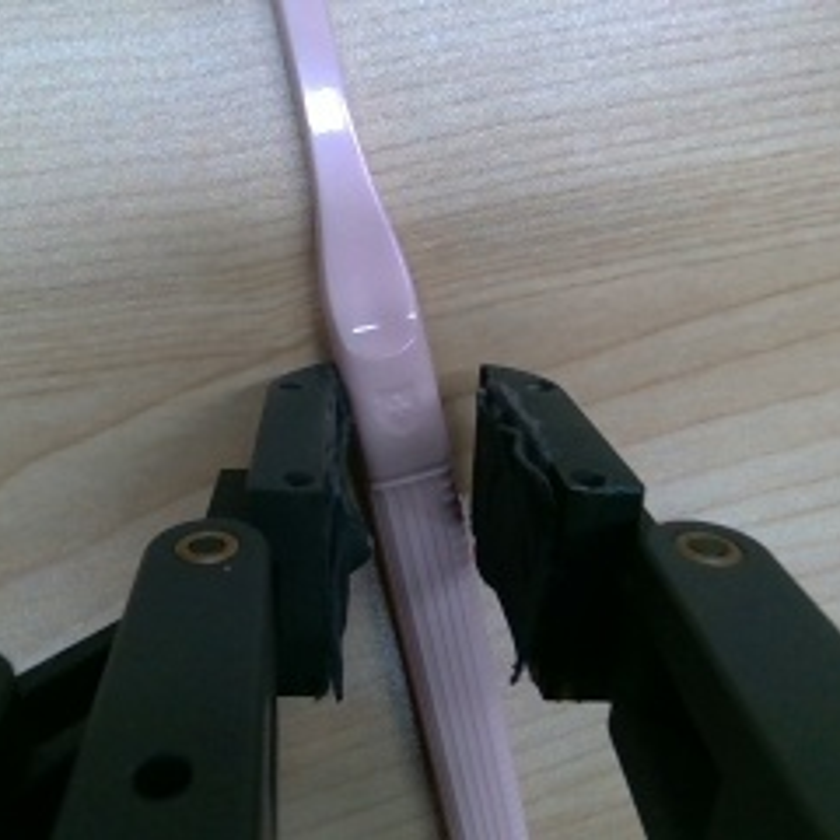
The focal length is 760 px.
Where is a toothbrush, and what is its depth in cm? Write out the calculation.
Location: (379, 351)
Edges: (358, 429), (443, 409)
Apparent size = sqrt((443 - 358)^2 + (429 - 409)^2) = 87 px
True size ≈ 1.1 cm
Depth = focal length * true size / apparent size = 760 * 1.1 / 87 = 9.6 cm
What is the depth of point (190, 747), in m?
0.051
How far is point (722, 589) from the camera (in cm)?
6.4
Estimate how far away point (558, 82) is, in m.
0.101
